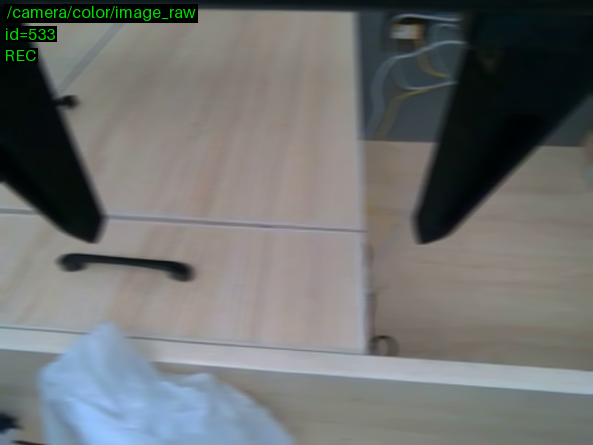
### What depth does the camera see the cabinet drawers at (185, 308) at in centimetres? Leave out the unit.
37.7

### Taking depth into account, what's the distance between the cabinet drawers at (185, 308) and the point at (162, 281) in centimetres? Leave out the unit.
4.1

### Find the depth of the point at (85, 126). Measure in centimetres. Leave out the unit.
55.8

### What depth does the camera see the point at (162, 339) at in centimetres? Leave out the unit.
35.6

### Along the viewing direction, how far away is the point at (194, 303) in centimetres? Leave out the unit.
37.9

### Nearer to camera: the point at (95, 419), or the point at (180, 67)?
point at (95, 419)

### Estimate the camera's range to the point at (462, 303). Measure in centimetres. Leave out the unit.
91.1

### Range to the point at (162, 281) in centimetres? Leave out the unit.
39.6

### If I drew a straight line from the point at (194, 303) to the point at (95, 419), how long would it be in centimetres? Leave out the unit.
12.3

